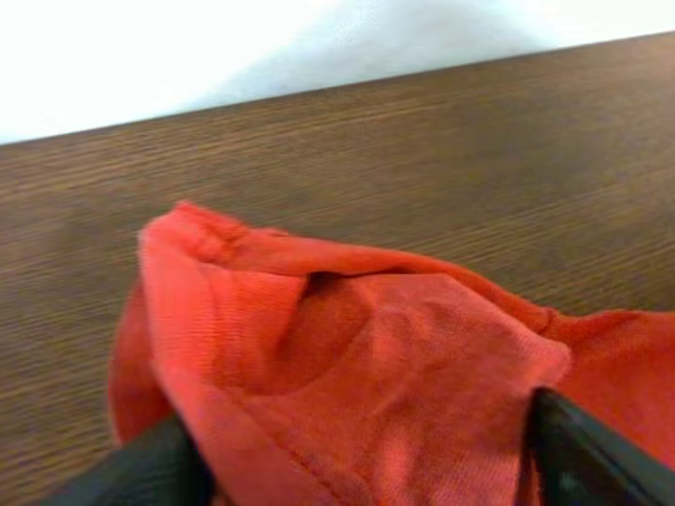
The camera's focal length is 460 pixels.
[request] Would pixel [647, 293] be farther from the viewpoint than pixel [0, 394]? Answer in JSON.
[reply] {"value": true}
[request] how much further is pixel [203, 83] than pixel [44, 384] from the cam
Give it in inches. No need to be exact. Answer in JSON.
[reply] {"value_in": 2}
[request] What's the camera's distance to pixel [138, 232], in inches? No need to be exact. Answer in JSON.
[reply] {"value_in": 7}
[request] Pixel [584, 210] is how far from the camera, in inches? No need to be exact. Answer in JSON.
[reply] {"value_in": 7}
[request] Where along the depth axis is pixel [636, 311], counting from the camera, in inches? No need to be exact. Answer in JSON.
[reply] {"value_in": 6}
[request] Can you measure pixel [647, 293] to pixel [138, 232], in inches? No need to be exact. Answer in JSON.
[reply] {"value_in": 8}
